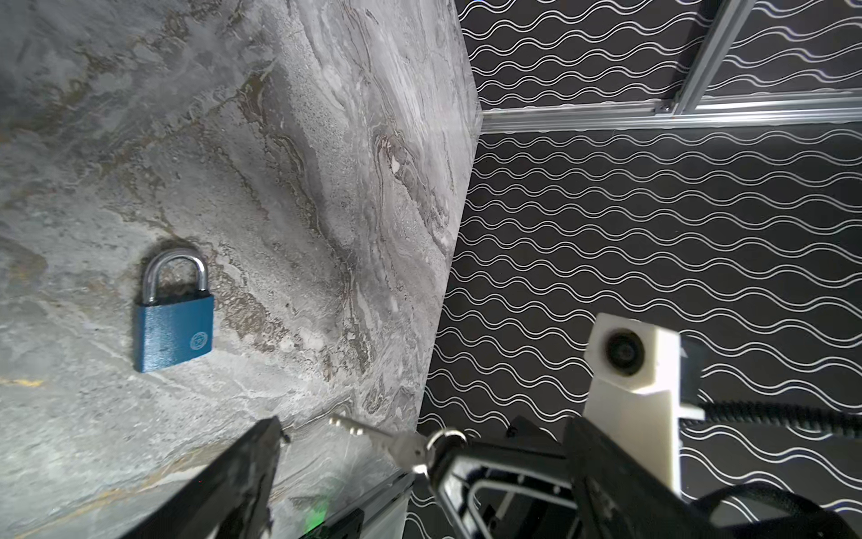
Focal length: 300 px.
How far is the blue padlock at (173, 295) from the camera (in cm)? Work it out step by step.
Actual size ~ 6.2 cm
Endpoints: (173, 249), (173, 364)
Apparent size = 364 - 249 = 115 px
Distance from the camera = focal length * actual size / apparent size = 300 * 6.2 / 115 = 16.2 cm
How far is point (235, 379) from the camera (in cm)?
22.4
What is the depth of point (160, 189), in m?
0.169
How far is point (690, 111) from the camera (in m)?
0.583
